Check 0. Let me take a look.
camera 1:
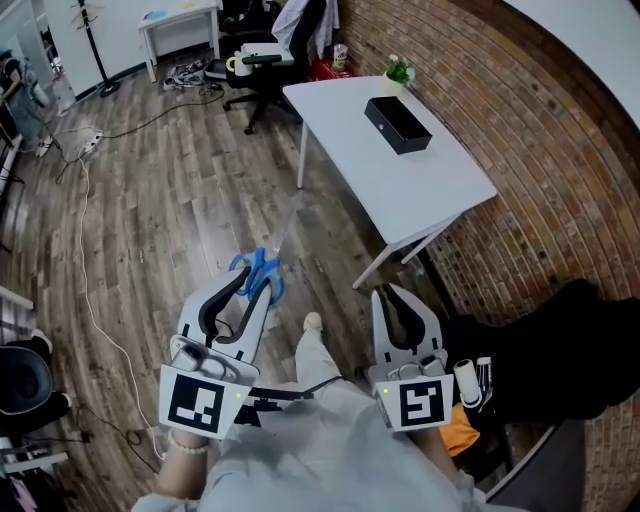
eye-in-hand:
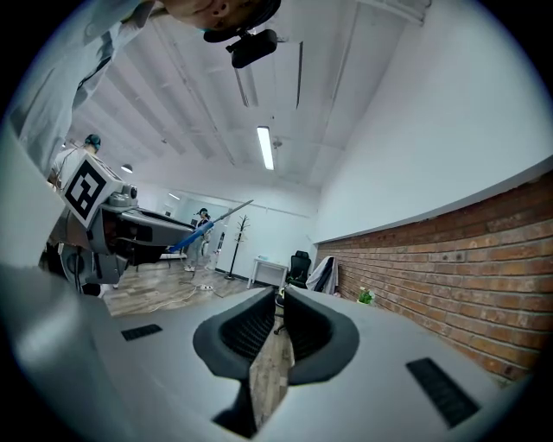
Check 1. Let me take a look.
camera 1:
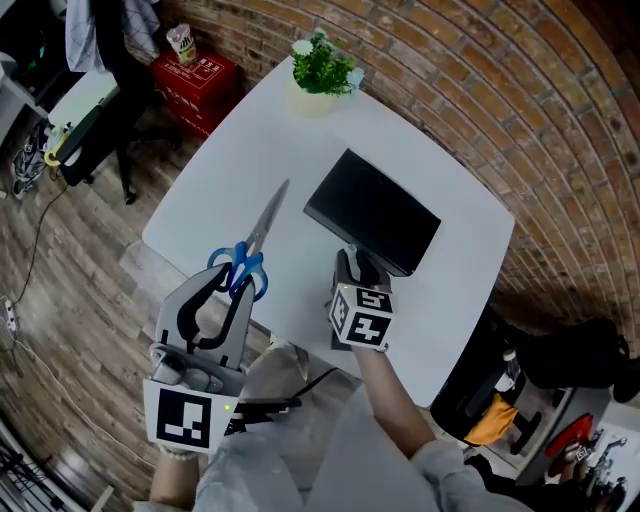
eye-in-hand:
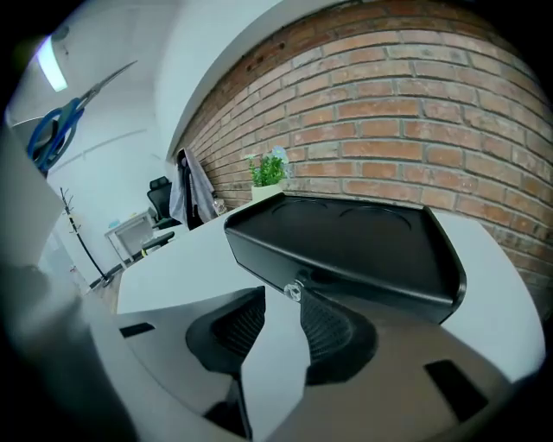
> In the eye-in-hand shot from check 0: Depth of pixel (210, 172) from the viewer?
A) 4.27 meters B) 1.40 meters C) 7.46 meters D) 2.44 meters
A) 4.27 meters
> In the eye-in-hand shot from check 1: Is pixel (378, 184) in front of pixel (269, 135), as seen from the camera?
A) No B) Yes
B) Yes
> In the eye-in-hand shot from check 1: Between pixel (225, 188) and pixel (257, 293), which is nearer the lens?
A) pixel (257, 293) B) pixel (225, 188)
A) pixel (257, 293)
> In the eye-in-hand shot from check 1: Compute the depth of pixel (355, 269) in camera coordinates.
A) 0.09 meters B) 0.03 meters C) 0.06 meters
A) 0.09 meters
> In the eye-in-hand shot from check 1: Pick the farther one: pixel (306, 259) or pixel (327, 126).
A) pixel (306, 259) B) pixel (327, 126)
B) pixel (327, 126)
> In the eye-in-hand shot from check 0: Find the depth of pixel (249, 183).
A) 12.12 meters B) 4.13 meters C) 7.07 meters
B) 4.13 meters
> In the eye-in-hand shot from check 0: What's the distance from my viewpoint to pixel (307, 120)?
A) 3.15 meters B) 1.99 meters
B) 1.99 meters
